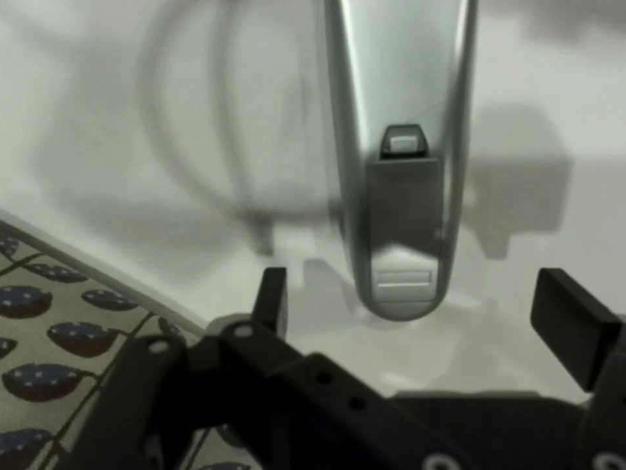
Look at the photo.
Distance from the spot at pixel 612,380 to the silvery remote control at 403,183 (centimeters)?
8.7
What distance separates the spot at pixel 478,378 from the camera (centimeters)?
21.7
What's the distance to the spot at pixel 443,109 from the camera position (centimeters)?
15.8
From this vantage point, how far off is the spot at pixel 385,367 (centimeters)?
21.3
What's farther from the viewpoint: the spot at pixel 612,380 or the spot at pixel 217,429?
spot at pixel 217,429
